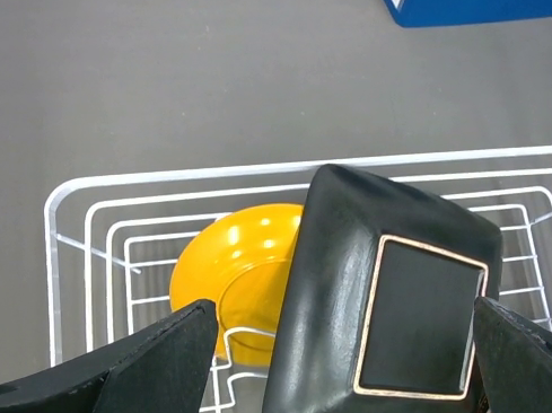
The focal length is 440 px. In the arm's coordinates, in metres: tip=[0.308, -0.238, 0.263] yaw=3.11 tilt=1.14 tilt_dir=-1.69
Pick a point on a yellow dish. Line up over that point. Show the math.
Yellow dish: at (235, 265)
Where the gripper would land: (306, 335)
Error right in the image ≈ -0.047 m
Error up in the image ≈ 0.045 m
Image right, in the arm's axes = (cos(yaw), sin(yaw)) = (cos(3.11), sin(3.11)) = (-1.000, 0.032)
Image up, in the arm's axes = (-sin(yaw), cos(yaw)) = (-0.032, -1.000)
Move = error right * image right + error up * image up = -0.047 * (-1.000, 0.032) + 0.045 * (-0.032, -1.000) = (0.046, -0.047) m
New position = tip + move = (0.308, -0.238) + (0.046, -0.047) = (0.354, -0.285) m
Length of the move = sqrt(0.046^2 + (-0.047)^2) = 0.066 m
Lined up before moving (within 0.02 m)? 0.066 >= 0.02, so no
